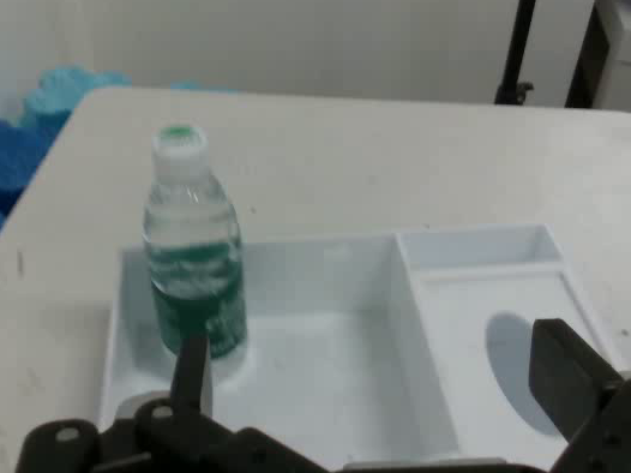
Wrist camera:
The real-world width of the white cap at x=179, y=144 is close to 2.8 cm.
